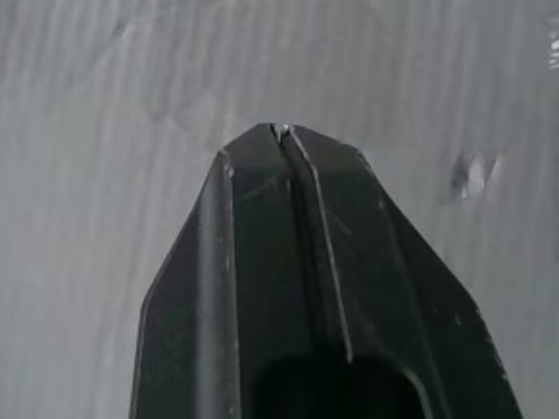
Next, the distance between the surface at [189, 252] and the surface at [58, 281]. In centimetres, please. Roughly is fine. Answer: About 6 cm
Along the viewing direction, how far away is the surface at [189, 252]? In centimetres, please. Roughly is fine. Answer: About 7 cm
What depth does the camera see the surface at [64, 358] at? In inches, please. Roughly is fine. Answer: About 5 in
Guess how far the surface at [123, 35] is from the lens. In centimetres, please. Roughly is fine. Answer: About 13 cm
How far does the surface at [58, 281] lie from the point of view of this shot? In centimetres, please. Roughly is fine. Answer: About 13 cm
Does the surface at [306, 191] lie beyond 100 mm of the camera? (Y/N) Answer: N
